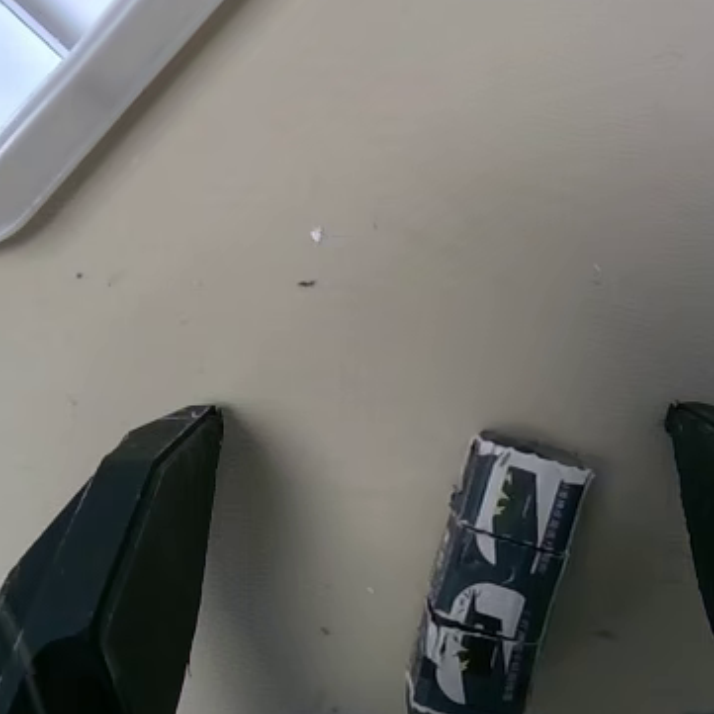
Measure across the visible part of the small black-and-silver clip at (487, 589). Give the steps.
Real size: about 1.7 cm
Edges: (432, 573), (548, 607)
Size in pixels = sqrt((548 - 432)^2 + (607 - 573)^2) = 121 px
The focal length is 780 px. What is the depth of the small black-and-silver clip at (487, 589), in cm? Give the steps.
Distance from the camera = focal length * real size / size in pixels = 780 * 1.7 / 121 = 11.0 cm
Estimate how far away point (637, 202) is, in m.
0.118
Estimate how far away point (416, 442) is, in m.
0.120
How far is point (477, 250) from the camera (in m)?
0.119
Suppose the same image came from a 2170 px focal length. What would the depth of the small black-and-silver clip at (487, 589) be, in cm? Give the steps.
Distance from the camera = focal length * real size / size in pixels = 2170 * 1.7 / 121 = 30.5 cm
